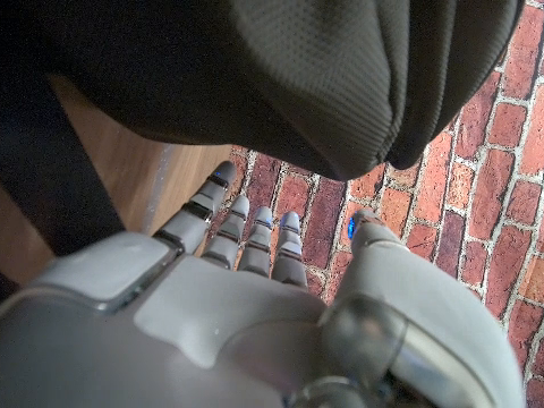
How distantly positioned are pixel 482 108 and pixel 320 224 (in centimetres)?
42.3

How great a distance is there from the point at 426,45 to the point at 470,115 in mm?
607

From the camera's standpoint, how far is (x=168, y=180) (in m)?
0.260

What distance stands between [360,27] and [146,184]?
211mm

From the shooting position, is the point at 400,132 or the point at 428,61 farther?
the point at 400,132

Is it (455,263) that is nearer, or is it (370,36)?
(370,36)

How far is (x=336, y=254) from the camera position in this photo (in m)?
0.515

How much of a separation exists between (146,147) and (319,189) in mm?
368

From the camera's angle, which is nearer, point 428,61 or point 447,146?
point 428,61

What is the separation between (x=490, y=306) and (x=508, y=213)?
0.616 feet

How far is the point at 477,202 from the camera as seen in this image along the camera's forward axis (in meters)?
0.529

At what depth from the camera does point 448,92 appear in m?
0.102

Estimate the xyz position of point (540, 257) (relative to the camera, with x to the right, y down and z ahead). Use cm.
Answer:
(56.6, 10.5, 51.5)

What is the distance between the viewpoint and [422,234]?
1.687 feet

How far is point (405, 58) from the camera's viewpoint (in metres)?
0.068

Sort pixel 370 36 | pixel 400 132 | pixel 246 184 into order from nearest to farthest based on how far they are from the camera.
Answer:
pixel 370 36 < pixel 400 132 < pixel 246 184

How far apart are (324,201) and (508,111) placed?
17.05 inches

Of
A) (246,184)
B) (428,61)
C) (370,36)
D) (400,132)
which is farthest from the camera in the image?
(246,184)

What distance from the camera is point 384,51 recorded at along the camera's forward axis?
62 mm

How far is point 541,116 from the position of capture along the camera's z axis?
527mm

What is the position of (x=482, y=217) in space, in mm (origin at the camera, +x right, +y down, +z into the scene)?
(450, 26, 528)

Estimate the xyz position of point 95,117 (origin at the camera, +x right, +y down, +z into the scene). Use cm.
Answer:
(-10.1, -4.6, 14.8)

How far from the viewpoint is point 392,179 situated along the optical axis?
516 millimetres
